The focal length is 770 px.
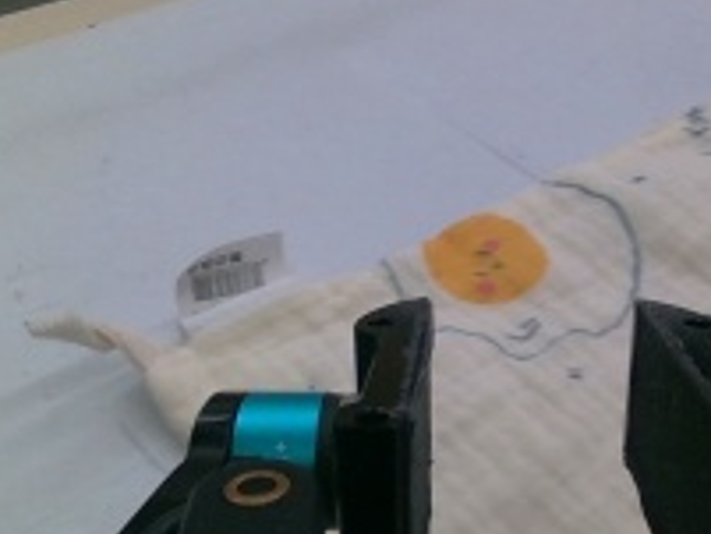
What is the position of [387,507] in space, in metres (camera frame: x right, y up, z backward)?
(0.003, -0.023, -0.072)

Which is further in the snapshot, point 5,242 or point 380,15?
point 380,15

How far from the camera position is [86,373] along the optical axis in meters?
0.198

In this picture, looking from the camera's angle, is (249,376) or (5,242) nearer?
(249,376)

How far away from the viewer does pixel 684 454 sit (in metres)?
0.078

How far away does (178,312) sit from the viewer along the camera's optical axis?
211 millimetres

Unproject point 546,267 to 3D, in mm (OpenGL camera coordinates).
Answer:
(56, 0, -218)

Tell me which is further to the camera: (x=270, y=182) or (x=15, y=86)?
(x=15, y=86)

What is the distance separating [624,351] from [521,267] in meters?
0.040

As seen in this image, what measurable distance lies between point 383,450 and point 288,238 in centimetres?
16.4

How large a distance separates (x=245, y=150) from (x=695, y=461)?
0.694ft

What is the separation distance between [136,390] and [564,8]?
0.255 meters

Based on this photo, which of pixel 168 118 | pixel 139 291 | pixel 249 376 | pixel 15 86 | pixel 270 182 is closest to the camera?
pixel 249 376

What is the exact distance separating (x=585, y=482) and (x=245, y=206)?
0.133m

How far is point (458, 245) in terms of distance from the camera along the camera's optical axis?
0.226 m

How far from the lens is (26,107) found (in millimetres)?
291

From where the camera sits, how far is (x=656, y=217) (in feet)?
0.769

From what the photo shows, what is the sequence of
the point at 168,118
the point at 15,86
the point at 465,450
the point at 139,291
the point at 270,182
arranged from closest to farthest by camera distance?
the point at 465,450 → the point at 139,291 → the point at 270,182 → the point at 168,118 → the point at 15,86

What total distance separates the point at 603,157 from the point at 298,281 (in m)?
0.116

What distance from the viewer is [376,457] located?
7.2 centimetres

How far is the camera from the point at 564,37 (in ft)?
1.061

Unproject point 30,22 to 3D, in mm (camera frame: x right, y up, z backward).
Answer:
(-139, 105, -360)

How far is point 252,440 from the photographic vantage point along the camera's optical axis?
0.081 meters
